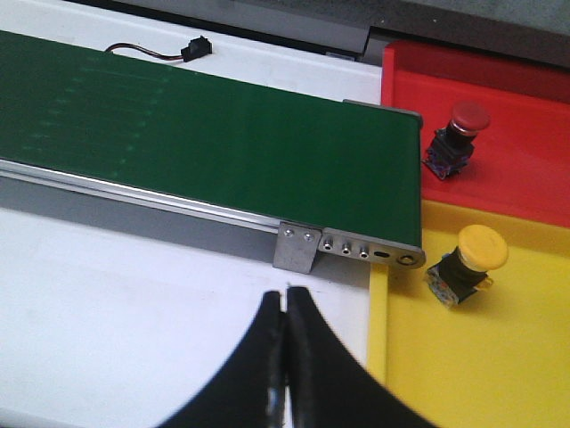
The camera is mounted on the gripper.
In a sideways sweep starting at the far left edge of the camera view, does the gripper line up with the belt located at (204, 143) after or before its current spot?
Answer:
Before.
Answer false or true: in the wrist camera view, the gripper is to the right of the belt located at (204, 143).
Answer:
True.
